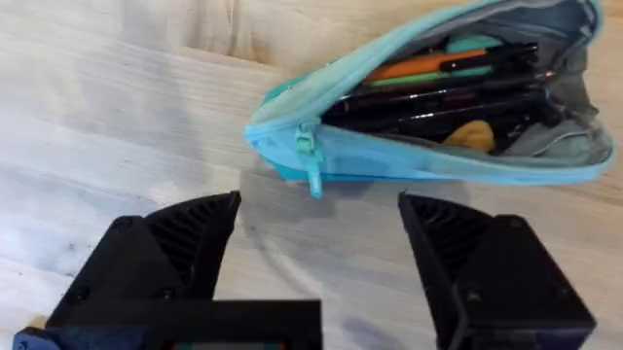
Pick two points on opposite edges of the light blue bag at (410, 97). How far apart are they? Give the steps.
Actual span ≈ 21.6 cm
Endpoints: (261, 106), (584, 88)
Span in the image = √((584 - 261)² + (106 - 88)²) = 324 px
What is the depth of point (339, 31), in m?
0.29
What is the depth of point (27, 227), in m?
0.33
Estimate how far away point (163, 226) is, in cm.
17.1
